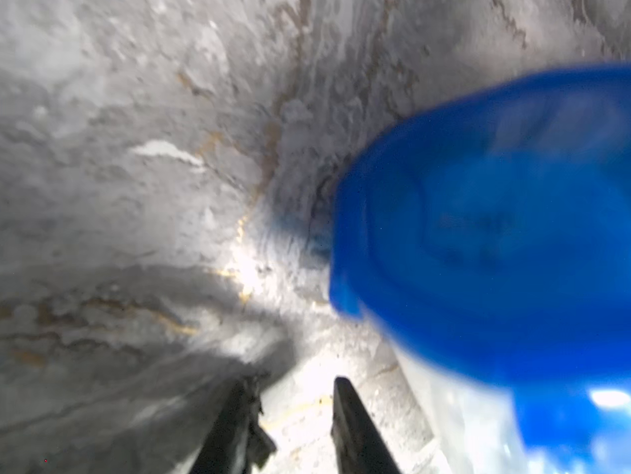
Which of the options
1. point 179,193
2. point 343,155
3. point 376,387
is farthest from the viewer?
point 376,387

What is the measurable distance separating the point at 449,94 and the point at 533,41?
0.188 feet

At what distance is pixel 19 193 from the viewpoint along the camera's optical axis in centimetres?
5.7

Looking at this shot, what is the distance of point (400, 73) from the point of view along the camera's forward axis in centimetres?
10.2

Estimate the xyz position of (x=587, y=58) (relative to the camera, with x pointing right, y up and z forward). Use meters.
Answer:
(0.136, 0.085, 0.171)

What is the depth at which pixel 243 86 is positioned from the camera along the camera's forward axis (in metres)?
0.07

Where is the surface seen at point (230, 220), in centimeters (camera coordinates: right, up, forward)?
(-2.1, 0.4, 8.2)

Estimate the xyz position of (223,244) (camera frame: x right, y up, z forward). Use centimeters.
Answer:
(-2.3, -0.1, 8.2)

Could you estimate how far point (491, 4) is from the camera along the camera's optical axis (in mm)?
119

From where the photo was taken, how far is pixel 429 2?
0.335ft

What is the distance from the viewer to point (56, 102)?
5.7cm

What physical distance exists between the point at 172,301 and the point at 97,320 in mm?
15

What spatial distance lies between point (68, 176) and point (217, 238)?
3.3 centimetres

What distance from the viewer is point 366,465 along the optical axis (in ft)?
0.24

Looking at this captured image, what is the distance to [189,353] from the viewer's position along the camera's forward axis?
0.09m

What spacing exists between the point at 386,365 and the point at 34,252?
0.12 meters

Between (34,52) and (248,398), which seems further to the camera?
(248,398)

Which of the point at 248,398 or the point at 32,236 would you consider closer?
the point at 32,236

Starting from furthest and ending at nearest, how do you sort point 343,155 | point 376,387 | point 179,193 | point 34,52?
point 376,387 → point 343,155 → point 179,193 → point 34,52

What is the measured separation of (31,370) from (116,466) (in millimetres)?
31

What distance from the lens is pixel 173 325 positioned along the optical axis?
0.08 m

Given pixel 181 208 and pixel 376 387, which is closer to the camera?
pixel 181 208
